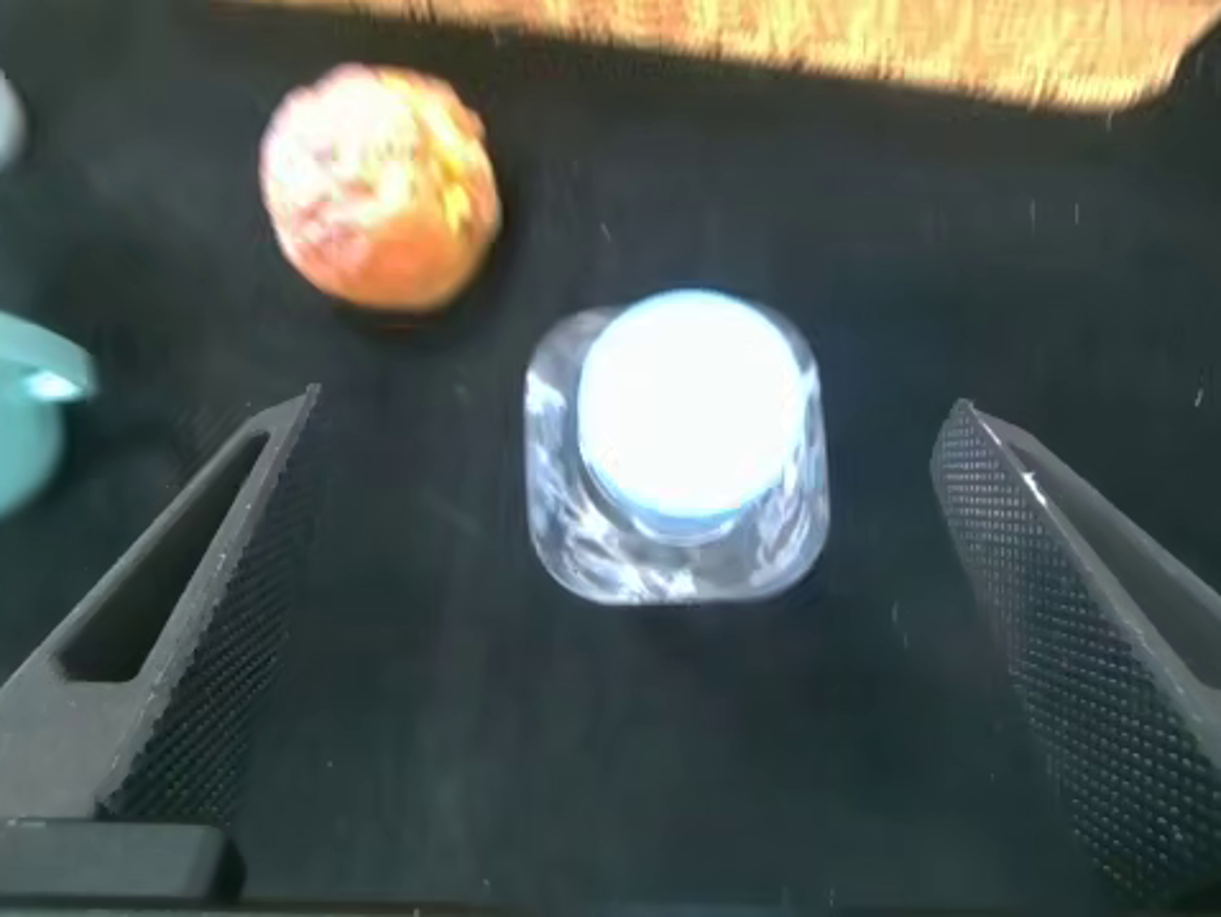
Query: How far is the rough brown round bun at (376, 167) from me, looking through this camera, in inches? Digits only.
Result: 9.8
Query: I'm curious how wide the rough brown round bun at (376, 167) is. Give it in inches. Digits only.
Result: 2.9
